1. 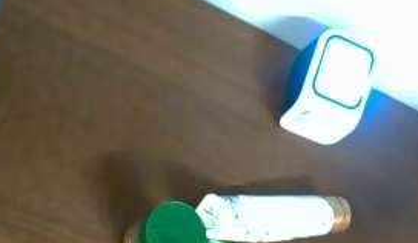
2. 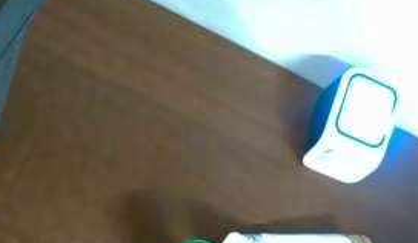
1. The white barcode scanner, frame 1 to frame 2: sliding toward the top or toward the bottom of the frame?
Toward the bottom.
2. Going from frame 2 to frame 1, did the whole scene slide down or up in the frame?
Up.
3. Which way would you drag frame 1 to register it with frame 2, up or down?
Down.
